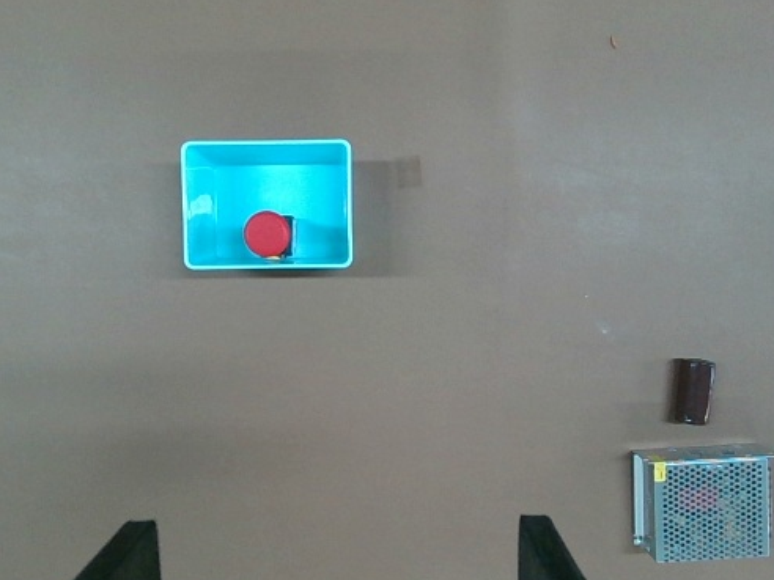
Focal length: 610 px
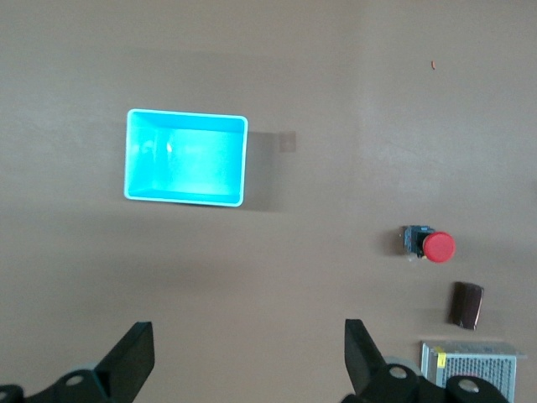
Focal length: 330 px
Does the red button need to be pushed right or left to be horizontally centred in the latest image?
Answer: left
